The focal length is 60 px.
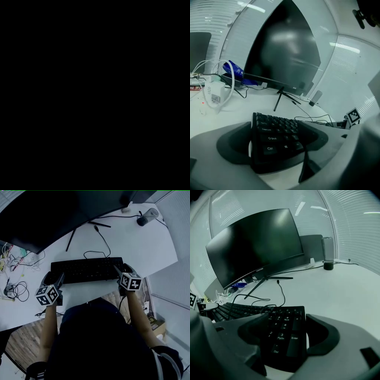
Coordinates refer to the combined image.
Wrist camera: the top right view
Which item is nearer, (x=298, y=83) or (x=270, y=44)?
(x=270, y=44)

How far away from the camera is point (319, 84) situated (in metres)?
0.962

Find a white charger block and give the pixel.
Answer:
(216, 92)

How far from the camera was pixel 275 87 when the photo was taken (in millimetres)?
454

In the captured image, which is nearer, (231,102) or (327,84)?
(231,102)

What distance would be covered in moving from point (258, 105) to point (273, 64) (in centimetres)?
17.4

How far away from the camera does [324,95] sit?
34.66 inches

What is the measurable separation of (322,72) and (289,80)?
2.932ft

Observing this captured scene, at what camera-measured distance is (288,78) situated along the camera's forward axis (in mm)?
271

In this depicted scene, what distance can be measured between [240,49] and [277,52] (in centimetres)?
26.9

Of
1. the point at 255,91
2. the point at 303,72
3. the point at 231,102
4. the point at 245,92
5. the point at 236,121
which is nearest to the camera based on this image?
the point at 236,121

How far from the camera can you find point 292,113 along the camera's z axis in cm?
30.3

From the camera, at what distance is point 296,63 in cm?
25.2

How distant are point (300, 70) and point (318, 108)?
2.214 feet

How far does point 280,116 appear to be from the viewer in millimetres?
240

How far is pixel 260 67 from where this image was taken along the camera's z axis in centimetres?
14.7

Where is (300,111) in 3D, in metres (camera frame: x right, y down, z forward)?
(0.111, 0.114, 0.383)

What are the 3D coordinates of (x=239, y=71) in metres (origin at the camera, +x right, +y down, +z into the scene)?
(-0.191, -0.103, 0.180)
